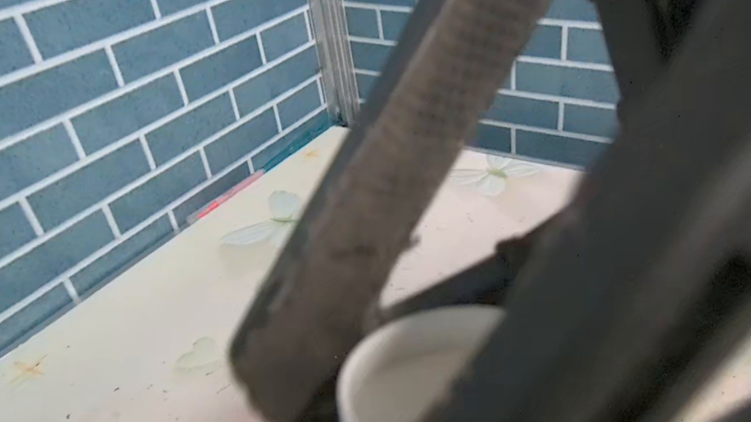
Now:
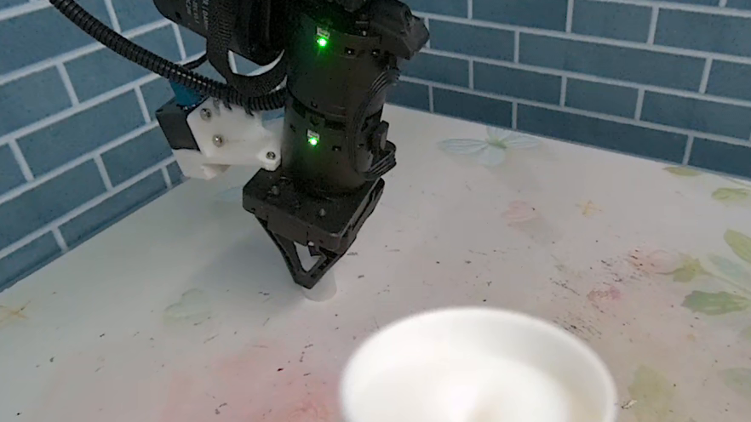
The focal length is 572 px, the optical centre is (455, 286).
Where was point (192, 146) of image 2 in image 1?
moved
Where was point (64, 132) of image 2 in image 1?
[72, 185]
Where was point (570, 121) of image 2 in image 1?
[568, 145]
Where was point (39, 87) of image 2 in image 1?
[47, 144]
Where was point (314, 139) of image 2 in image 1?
moved
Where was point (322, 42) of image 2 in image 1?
moved
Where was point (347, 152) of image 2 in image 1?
moved
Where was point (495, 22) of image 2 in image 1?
hidden
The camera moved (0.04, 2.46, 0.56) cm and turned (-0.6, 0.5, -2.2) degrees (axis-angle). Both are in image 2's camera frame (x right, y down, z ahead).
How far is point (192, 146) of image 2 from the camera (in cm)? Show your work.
Match in image 1: it moved, so can't triangulate
Estimated depth ≈ 38.0 cm
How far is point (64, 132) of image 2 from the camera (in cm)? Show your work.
Match in image 1: (72, 185)
Lens distortion: small, but non-square pixels can throw off triangulation
Estimated depth ≈ 51.8 cm
